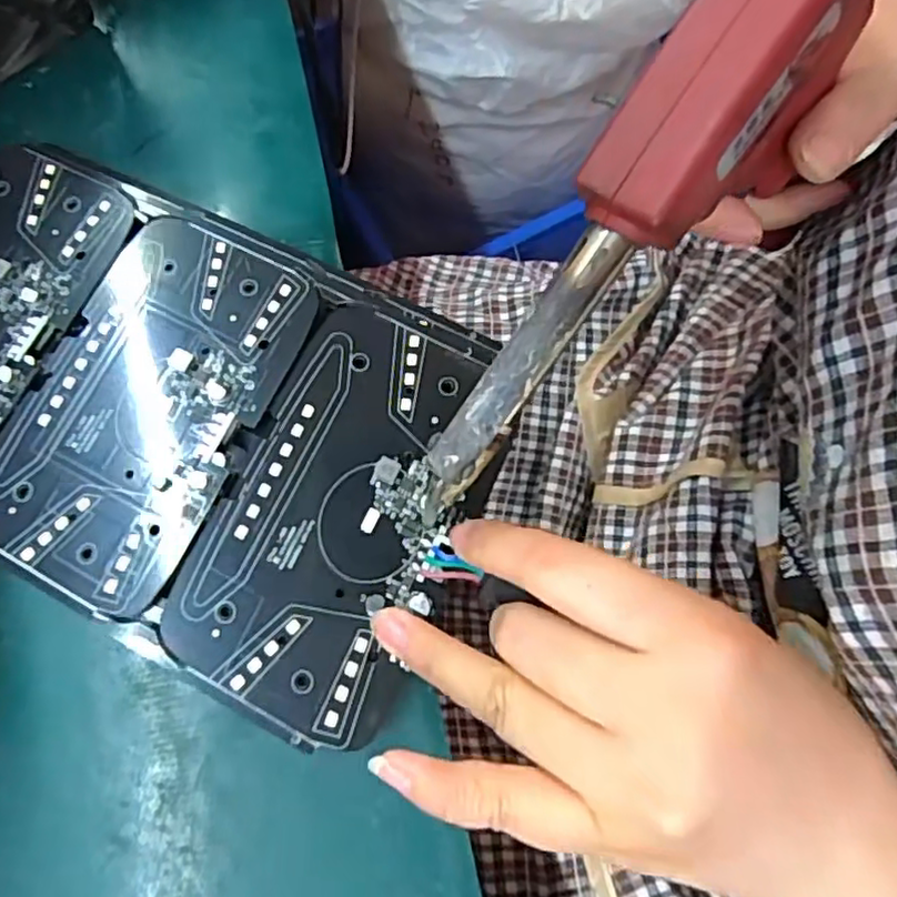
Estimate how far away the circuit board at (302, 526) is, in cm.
22.8
